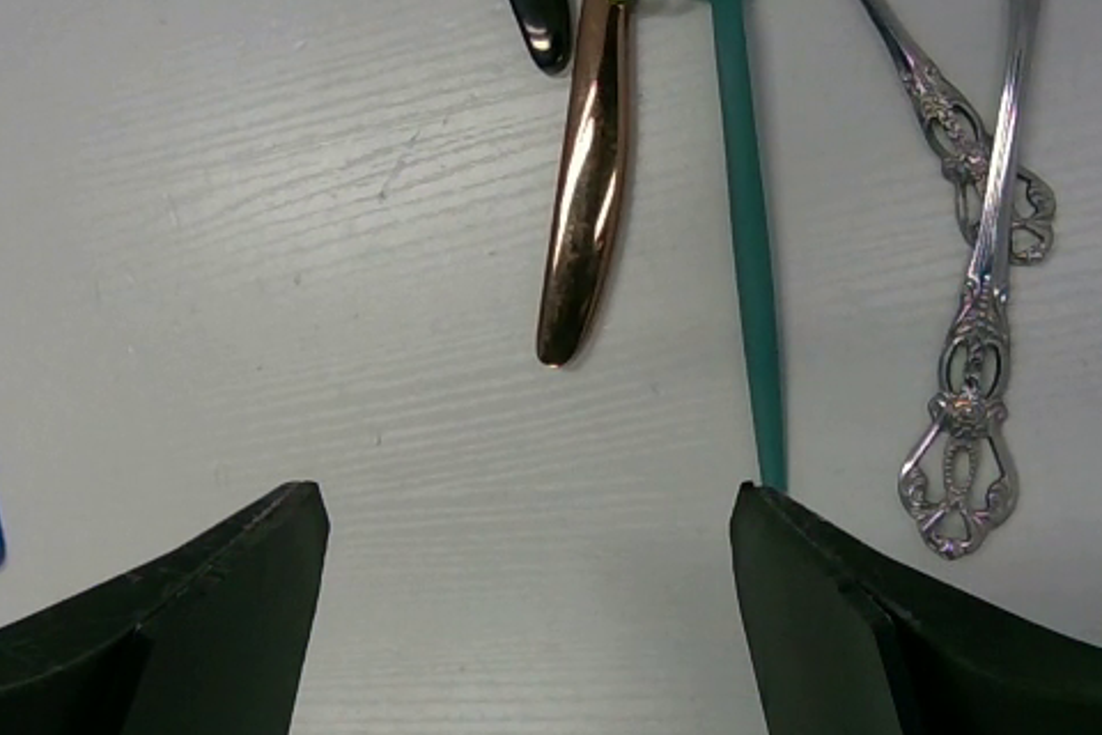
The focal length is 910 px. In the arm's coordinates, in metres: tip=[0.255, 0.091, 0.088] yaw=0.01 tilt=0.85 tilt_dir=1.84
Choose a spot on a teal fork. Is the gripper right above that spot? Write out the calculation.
Teal fork: at (738, 175)
Going straight down, the gripper lands at: (625, 444)
Offset right in the picture: about 0.030 m
Offset up in the picture: about 0.066 m
Picture right, in the arm's axes = (cos(yaw), sin(yaw)) = (cos(0.01), sin(0.01)) = (1.000, 0.010)
Picture up, in the arm's axes = (-sin(yaw), cos(yaw)) = (-0.010, 1.000)
Move = offset right * picture right + offset up * picture up = 0.030 * (1.000, 0.010) + 0.066 * (-0.010, 1.000) = (0.029, 0.066) m
Goal = tip + move = (0.255, 0.091) + (0.029, 0.066) = (0.284, 0.157) m
Length of the move = sqrt(0.029^2 + 0.066^2) = 0.072 m
Lined up (within 0.02 m)? 0.072 >= 0.02, so no
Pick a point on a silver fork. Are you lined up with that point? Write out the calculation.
Silver fork: at (990, 244)
Going straight down, the gripper lands at: (625, 444)
Offset right in the picture: about 0.085 m
Offset up in the picture: about 0.047 m
Picture right, in the arm's axes = (cos(yaw), sin(yaw)) = (cos(0.01), sin(0.01)) = (1.000, 0.010)
Picture up, in the arm's axes = (-sin(yaw), cos(yaw)) = (-0.010, 1.000)
Move = offset right * picture right + offset up * picture up = 0.085 * (1.000, 0.010) + 0.047 * (-0.010, 1.000) = (0.085, 0.048) m
Goal = tip + move = (0.255, 0.091) + (0.085, 0.048) = (0.340, 0.139) m
Length of the move = sqrt(0.085^2 + 0.048^2) = 0.098 m
Lined up (within 0.02 m)? 0.098 >= 0.02, so no
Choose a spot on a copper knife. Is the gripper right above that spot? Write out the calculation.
Copper knife: at (581, 129)
Going straight down, the gripper lands at: (625, 444)
Offset right in the picture: about -0.009 m
Offset up in the picture: about 0.080 m
Picture right, in the arm's axes = (cos(yaw), sin(yaw)) = (cos(0.01), sin(0.01)) = (1.000, 0.010)
Picture up, in the arm's axes = (-sin(yaw), cos(yaw)) = (-0.010, 1.000)
Move = offset right * picture right + offset up * picture up = -0.009 * (1.000, 0.010) + 0.080 * (-0.010, 1.000) = (-0.010, 0.080) m
Goal = tip + move = (0.255, 0.091) + (-0.010, 0.080) = (0.245, 0.171) m
Length of the move = sqrt((-0.010)^2 + 0.080^2) = 0.081 m
Lined up (within 0.02 m)? 0.081 >= 0.02, so no
